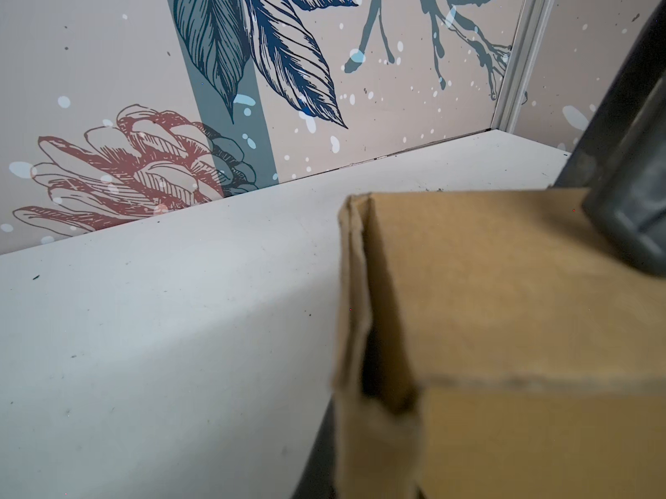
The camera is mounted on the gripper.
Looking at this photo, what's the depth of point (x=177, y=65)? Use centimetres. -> I'd estimate 35.2 cm.
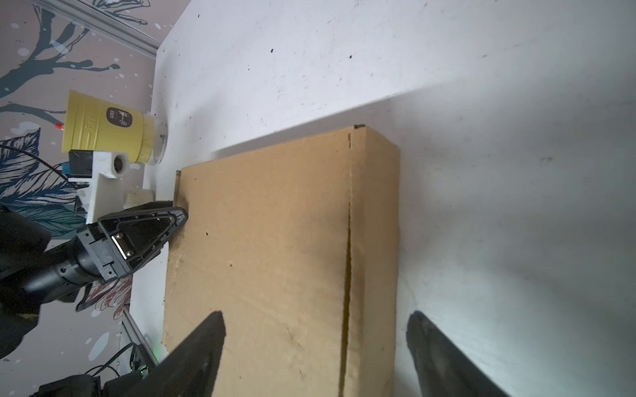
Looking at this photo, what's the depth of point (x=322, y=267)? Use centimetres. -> I'd estimate 12.4 cm.
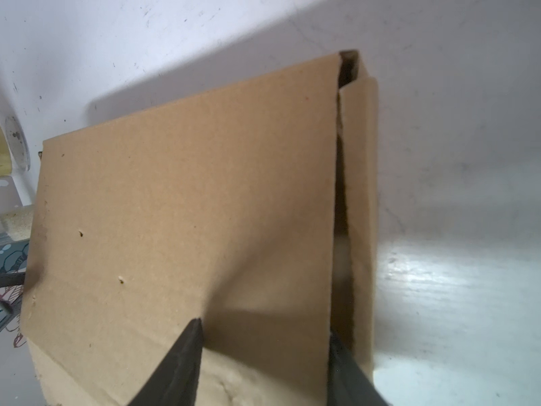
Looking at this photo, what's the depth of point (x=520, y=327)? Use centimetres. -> I'd estimate 10.9 cm.
